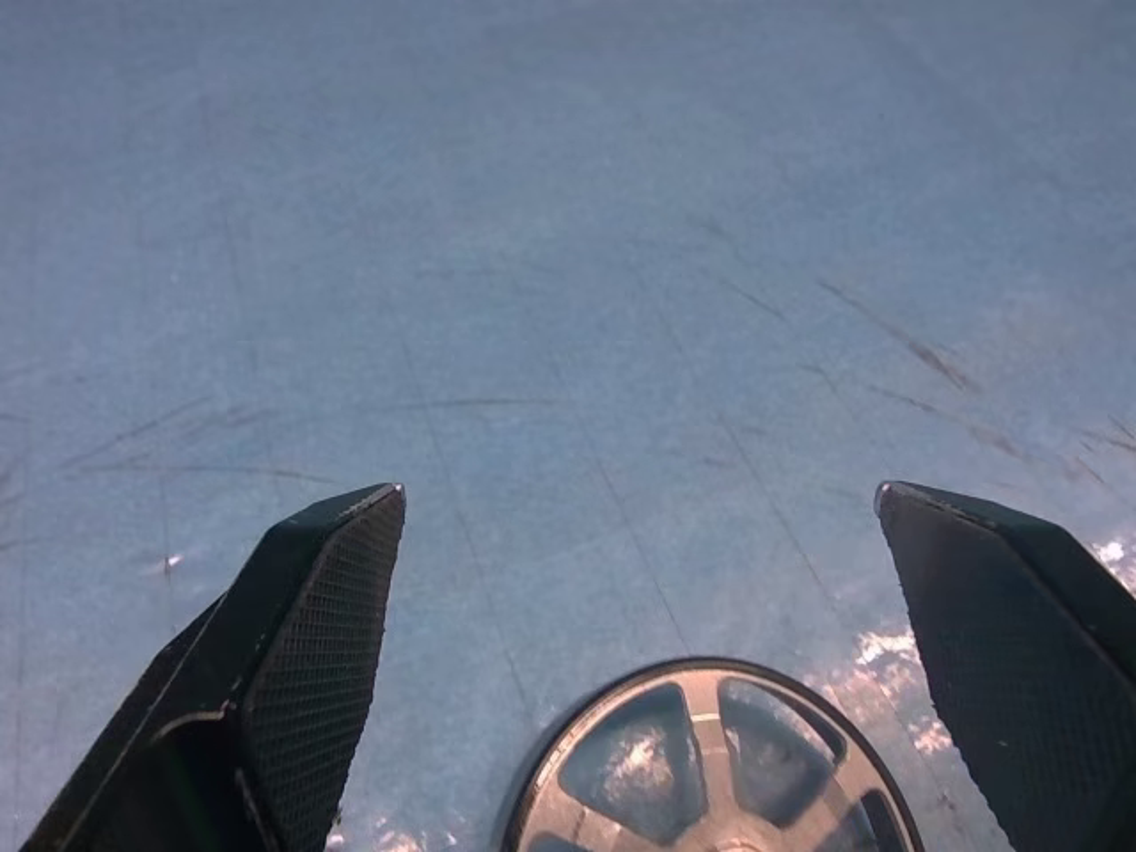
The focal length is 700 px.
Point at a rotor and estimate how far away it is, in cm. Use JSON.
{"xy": [710, 765], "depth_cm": 16.1}
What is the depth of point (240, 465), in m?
0.212
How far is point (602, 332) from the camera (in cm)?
23.8
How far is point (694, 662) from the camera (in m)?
0.171
